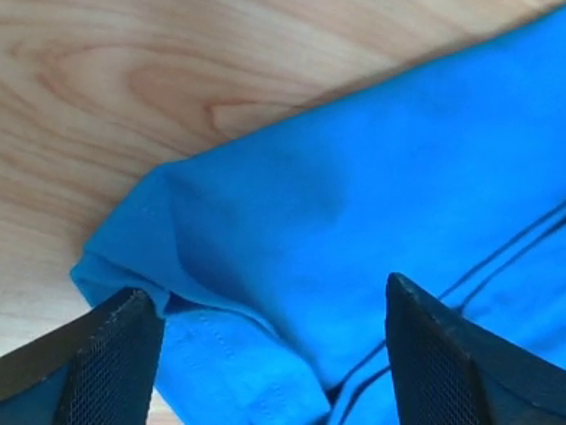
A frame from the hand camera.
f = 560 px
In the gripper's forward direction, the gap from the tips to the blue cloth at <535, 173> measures 5 centimeters.
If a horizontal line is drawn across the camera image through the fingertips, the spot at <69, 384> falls below it.
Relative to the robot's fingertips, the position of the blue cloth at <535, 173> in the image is higher.
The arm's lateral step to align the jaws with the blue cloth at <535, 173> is 9 centimeters right.
